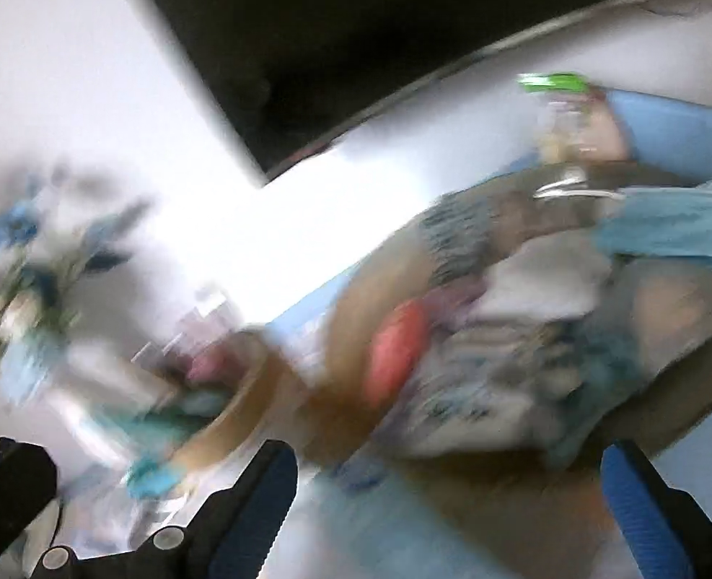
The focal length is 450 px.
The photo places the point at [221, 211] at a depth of 489 mm.
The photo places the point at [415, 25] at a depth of 346 mm.
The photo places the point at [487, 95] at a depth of 476 mm.
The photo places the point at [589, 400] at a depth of 208 mm.
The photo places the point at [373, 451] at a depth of 230 mm.
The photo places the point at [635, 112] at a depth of 365 mm.
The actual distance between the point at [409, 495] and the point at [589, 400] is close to 108 mm.
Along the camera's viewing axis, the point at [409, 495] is 202 mm out.
